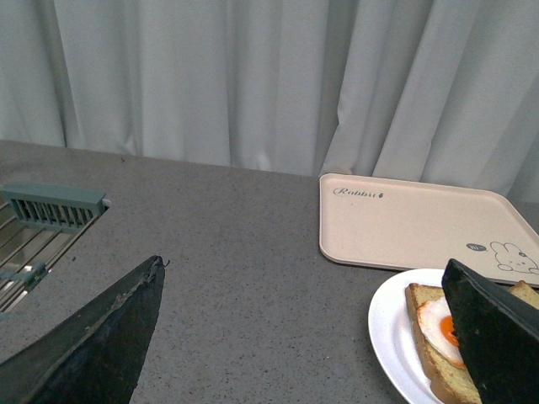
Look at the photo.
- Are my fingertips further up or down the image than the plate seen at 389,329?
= up
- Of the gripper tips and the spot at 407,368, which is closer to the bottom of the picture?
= the spot at 407,368
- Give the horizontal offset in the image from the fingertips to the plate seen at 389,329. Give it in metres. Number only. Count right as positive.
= +0.127
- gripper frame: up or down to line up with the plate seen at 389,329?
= down
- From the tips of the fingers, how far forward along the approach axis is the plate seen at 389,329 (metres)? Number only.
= 0.181
